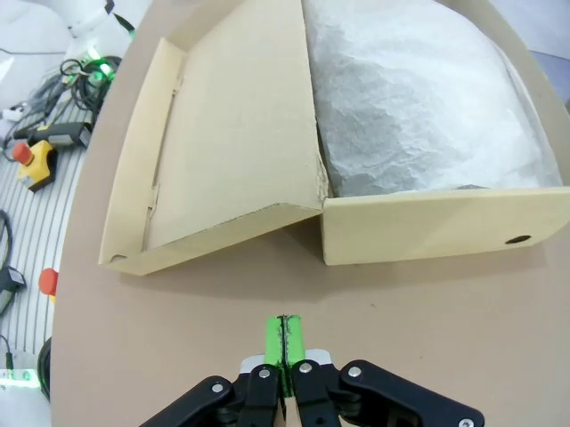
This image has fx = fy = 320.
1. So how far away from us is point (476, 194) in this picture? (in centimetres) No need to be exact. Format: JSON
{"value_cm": 16}
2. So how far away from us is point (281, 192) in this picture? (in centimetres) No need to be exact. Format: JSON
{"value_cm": 19}
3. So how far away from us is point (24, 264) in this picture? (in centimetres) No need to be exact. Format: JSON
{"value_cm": 49}
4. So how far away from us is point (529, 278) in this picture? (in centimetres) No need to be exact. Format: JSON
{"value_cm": 24}
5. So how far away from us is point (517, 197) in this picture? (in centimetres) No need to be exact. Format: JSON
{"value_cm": 16}
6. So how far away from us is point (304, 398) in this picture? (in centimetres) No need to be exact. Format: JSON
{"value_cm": 8}
